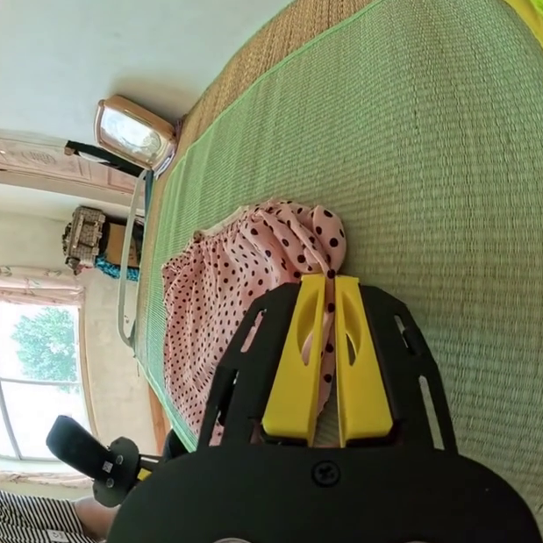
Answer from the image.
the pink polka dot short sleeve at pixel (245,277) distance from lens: 29.9 centimeters
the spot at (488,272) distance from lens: 10.1 centimeters
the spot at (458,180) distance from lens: 11.9 centimeters
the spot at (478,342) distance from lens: 10.0 centimeters
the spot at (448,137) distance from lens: 12.5 centimeters
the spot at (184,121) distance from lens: 85.6 centimeters
